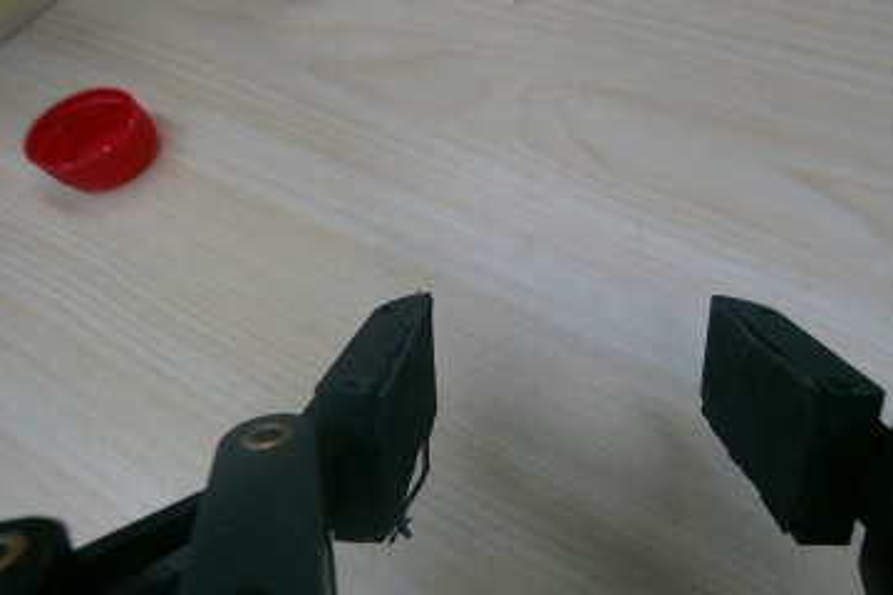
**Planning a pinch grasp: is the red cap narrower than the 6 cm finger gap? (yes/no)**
Yes

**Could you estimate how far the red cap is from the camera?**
17.1 cm

